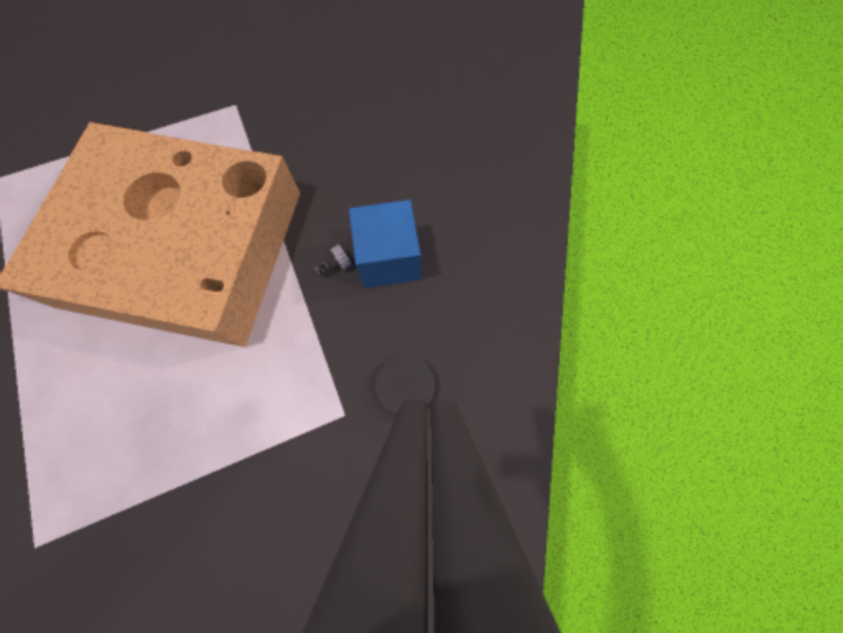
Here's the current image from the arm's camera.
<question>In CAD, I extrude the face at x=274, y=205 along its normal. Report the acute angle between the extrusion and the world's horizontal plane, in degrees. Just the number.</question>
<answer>1</answer>
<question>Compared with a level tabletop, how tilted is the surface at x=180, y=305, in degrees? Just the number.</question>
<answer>0</answer>
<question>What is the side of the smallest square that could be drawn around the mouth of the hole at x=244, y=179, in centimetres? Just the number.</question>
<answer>4.0</answer>
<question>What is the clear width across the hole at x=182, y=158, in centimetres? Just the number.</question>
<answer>1.8</answer>
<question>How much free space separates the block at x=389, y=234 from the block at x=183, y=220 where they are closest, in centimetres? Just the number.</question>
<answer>7.5</answer>
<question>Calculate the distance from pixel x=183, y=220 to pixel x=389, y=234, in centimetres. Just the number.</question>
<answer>18.2</answer>
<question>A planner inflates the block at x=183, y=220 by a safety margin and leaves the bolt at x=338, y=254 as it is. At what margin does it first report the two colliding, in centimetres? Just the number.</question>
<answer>4.5</answer>
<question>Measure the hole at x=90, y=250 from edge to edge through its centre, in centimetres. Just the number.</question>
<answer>3.7</answer>
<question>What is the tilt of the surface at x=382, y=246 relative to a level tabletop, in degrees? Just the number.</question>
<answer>0</answer>
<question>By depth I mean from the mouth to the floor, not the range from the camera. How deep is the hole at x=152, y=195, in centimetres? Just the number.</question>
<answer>2.3</answer>
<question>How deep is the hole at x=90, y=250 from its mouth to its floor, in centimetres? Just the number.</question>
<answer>0.6</answer>
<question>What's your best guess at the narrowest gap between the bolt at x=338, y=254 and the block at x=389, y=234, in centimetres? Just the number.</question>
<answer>0.9</answer>
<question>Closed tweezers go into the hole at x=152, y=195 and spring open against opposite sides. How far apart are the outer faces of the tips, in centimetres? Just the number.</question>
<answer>5.0</answer>
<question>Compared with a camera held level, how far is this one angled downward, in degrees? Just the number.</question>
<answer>72</answer>
